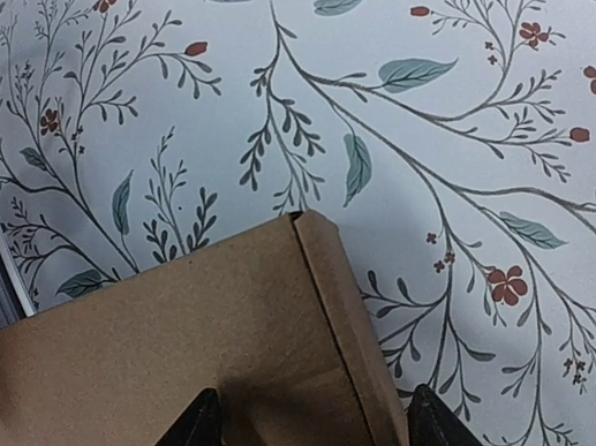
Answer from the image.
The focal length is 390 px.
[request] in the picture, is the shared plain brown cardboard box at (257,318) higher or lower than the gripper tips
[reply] higher
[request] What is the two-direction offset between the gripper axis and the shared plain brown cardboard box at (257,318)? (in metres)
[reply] left by 0.014 metres / up by 0.023 metres
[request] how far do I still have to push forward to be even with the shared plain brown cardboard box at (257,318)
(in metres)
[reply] 0.010 metres
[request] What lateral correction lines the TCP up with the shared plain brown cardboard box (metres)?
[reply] left by 0.014 metres
